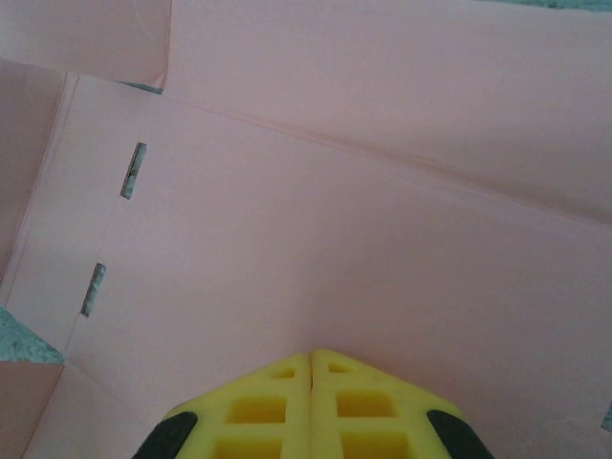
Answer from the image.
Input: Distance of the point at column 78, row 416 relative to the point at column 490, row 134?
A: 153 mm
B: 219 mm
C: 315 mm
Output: A
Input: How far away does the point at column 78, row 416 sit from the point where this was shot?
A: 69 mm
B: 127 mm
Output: B
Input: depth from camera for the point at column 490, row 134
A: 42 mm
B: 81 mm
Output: B
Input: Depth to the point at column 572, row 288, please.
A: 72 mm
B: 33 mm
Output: A
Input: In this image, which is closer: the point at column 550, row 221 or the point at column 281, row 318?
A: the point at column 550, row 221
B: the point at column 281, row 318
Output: A
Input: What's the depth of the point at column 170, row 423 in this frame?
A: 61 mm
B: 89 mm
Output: A
